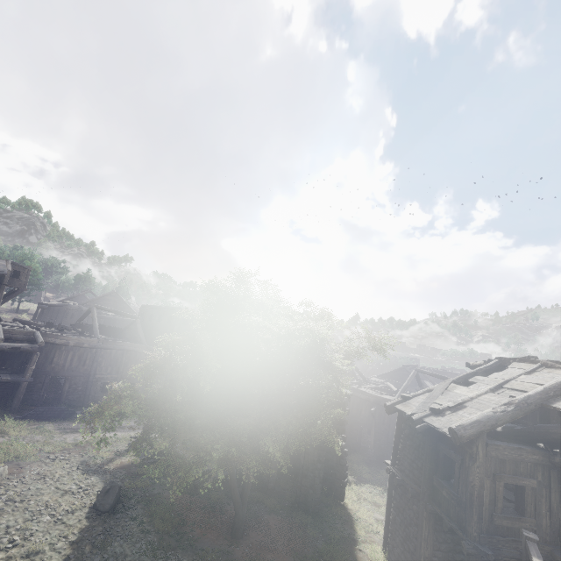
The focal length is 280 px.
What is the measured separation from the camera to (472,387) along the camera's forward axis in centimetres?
1259

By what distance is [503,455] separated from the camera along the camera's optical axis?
29.7 feet

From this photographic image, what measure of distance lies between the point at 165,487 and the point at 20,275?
36.2m

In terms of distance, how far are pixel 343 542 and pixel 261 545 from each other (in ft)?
13.8

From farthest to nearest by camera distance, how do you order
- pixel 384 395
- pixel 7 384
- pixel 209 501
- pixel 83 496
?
pixel 384 395, pixel 7 384, pixel 209 501, pixel 83 496

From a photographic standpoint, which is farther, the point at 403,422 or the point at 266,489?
the point at 266,489

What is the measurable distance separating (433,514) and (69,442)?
64.7 ft

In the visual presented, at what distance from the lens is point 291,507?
50.4 ft

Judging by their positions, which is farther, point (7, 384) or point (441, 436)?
point (7, 384)

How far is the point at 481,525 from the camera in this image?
8695mm

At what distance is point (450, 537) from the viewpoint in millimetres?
10531

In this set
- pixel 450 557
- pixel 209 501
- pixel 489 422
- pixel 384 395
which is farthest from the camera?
pixel 384 395

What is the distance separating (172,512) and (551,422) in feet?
53.8

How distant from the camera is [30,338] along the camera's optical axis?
22234mm

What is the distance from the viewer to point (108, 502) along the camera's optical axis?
11820mm

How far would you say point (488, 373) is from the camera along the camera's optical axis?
14.1 m

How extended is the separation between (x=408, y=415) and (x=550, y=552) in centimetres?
514

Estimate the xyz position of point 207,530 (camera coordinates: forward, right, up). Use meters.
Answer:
(12.05, -3.15, -10.76)

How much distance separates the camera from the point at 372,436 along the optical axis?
997 inches

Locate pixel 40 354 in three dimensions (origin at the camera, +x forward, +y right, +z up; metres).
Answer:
(22.77, -19.46, -6.01)

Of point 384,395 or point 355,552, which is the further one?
point 384,395

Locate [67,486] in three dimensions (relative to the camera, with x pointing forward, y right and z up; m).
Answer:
(12.75, -9.66, -9.38)

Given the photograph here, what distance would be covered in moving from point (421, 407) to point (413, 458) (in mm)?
2259
